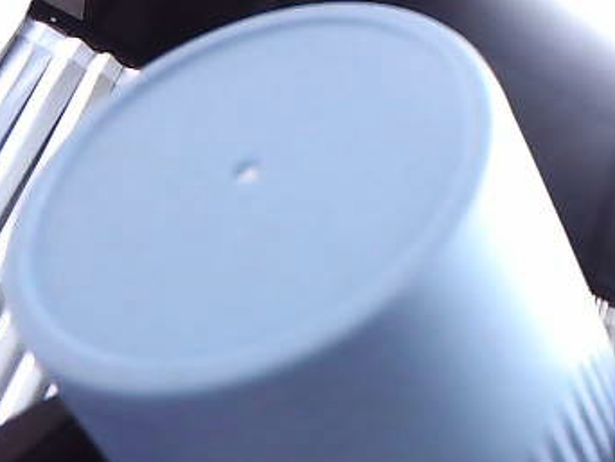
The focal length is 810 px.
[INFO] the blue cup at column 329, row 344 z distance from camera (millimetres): 79
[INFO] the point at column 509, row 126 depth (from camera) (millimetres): 91
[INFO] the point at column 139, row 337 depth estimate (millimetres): 85
